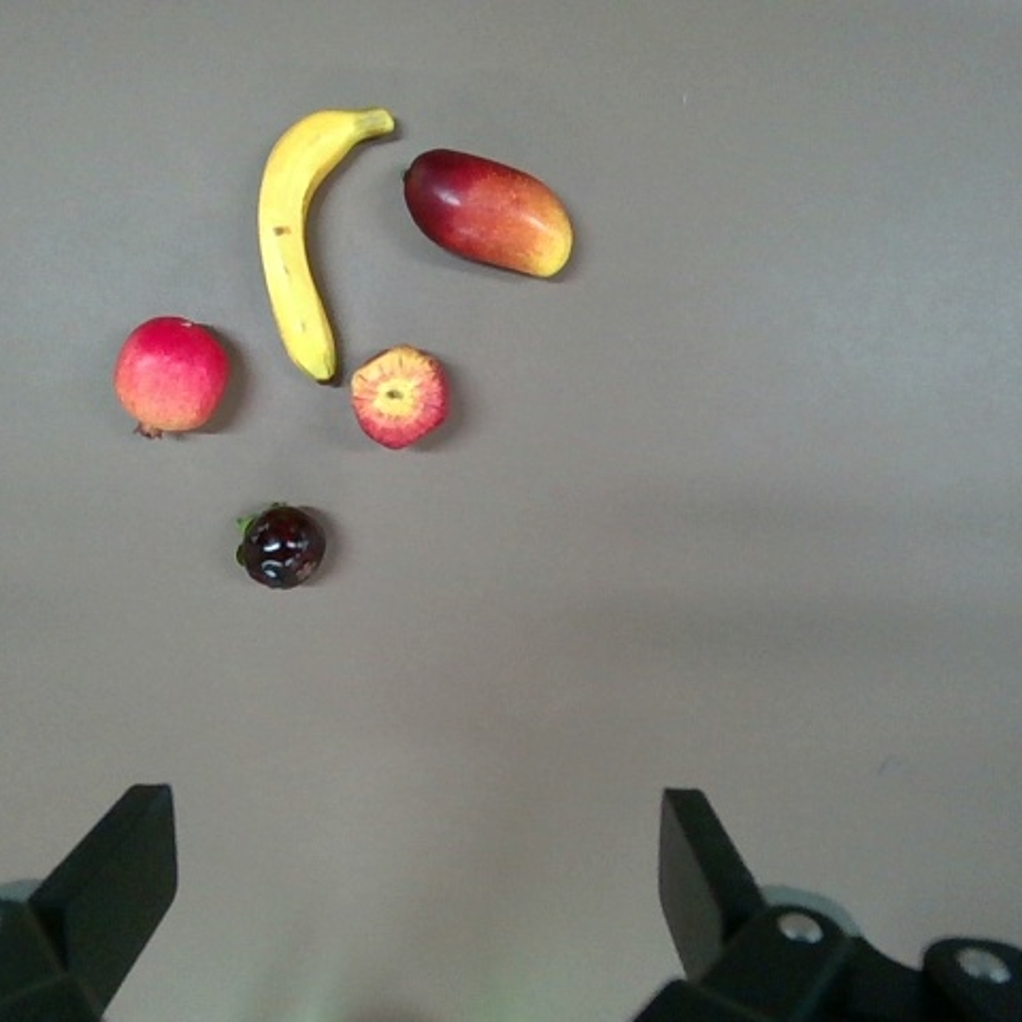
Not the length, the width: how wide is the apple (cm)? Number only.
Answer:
7
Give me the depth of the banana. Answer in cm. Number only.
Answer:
57
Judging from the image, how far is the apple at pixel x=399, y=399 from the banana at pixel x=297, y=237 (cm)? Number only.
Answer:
14
